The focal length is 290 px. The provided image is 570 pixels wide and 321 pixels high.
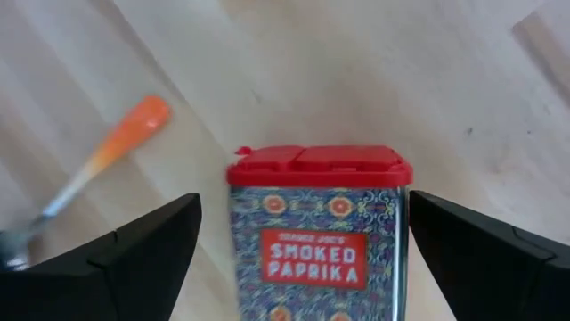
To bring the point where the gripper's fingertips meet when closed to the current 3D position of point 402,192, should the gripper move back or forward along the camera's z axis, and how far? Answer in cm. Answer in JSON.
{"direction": "back", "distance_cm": 2.0}

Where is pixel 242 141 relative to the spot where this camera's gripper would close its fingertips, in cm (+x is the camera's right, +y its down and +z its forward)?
(-3.0, -2.7, 3.4)

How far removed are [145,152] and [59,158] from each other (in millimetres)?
58

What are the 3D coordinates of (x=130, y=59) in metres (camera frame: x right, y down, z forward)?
(-0.079, -0.051, 0.148)

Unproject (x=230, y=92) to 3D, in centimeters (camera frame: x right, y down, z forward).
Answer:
(-2.6, -3.2, 14.1)

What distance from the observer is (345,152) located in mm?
113

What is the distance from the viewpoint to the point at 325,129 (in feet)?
0.442

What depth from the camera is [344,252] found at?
9.4cm

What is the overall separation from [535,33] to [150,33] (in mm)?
169

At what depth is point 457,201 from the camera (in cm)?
12.9

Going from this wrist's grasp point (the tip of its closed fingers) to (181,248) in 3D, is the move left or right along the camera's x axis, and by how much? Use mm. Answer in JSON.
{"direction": "left", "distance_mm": 42}

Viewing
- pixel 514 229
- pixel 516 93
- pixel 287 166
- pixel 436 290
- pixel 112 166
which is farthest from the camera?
pixel 112 166

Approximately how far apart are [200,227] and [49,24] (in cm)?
13.7

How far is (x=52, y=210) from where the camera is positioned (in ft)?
0.570

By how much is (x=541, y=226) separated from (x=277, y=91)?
0.130m

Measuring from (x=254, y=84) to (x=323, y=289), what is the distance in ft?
0.305

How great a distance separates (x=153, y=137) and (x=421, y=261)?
0.148m

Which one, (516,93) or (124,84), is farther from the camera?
(124,84)

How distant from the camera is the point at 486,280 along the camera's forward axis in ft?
0.234

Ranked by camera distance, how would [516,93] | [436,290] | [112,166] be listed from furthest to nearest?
1. [112,166]
2. [436,290]
3. [516,93]

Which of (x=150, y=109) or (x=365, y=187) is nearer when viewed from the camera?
(x=365, y=187)

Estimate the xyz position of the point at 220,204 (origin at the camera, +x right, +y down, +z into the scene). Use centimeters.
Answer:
(-3.3, 2.4, 15.2)

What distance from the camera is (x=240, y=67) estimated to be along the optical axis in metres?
0.138

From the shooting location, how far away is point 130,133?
0.497 feet

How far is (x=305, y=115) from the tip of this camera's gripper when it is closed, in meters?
0.047

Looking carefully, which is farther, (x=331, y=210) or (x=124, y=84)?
(x=124, y=84)

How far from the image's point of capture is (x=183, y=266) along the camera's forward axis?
91mm
